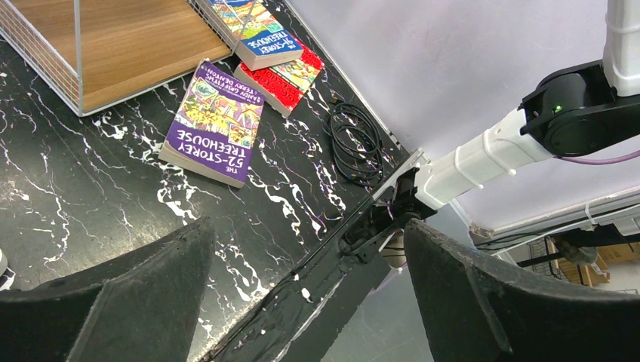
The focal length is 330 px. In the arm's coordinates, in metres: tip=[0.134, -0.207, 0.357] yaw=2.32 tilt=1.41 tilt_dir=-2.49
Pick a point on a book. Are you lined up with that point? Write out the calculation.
Book: at (207, 145)
Spot straight below the gripper: (161, 310)
Gap right in the image ≈ 0.010 m
Gap up in the image ≈ 0.239 m
Image right, in the arm's axes = (cos(yaw), sin(yaw)) = (cos(2.32), sin(2.32)) = (-0.681, 0.732)
Image up, in the arm's axes = (-sin(yaw), cos(yaw)) = (-0.732, -0.681)
Move = gap right × image right + gap up × image up = 0.010 × (-0.681, 0.732) + 0.239 × (-0.732, -0.681) = (-0.182, -0.155) m
Target = tip + move = (0.134, -0.207) + (-0.182, -0.155) = (-0.048, -0.362) m
Distance to move = √((-0.182)² + (-0.155)²) = 0.239 m
Lined up (within 0.02 m)? 0.239 ≥ 0.02, so no
